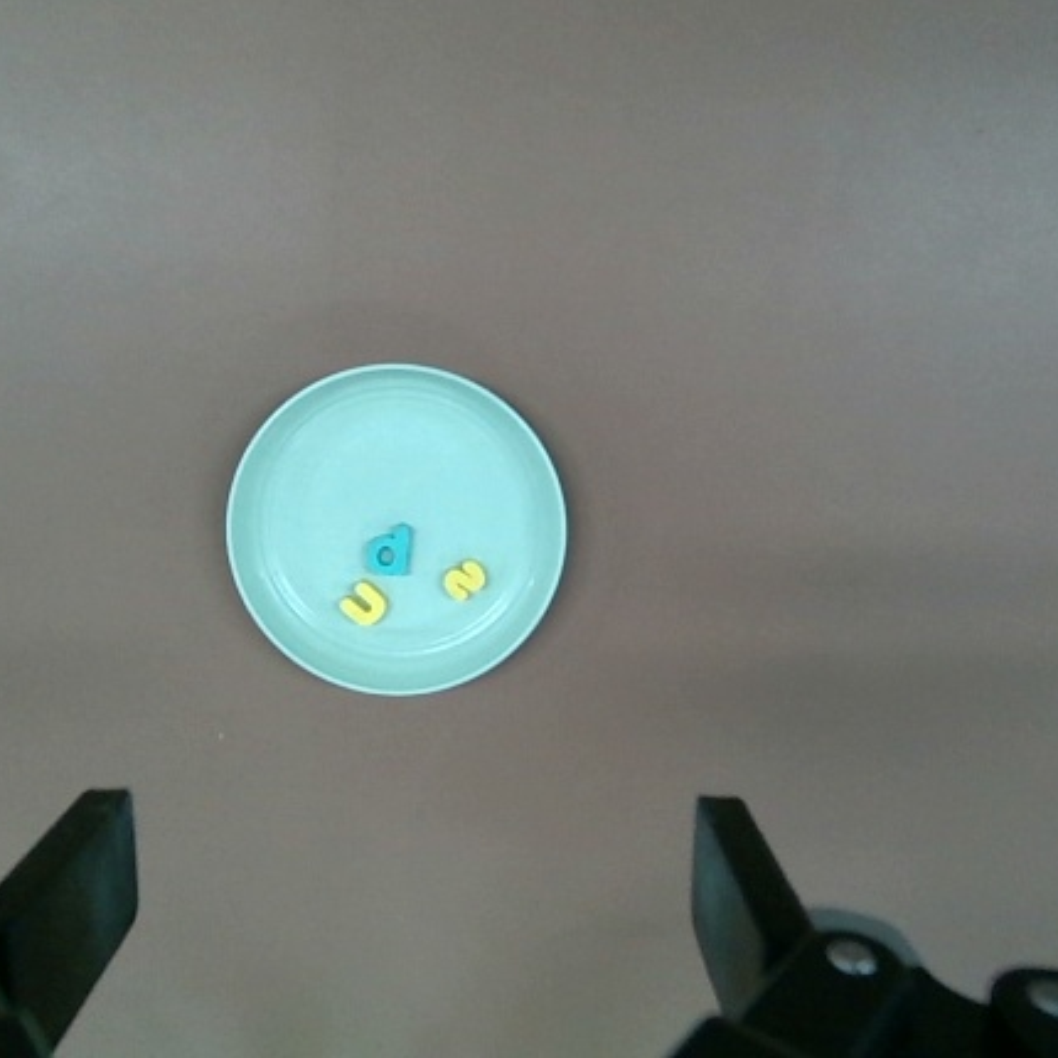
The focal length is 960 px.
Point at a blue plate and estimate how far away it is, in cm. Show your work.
Location: (399, 481)
Opposite edges: (227, 530), (564, 530)
Apparent size = 564 - 227 = 337 px
Physical size ≈ 19.8 cm
Distance = focal length * physical size / apparent size = 960 * 19.8 / 337 = 56.4 cm
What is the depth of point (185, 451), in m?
0.574
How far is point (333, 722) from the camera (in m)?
0.600
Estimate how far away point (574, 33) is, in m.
0.537
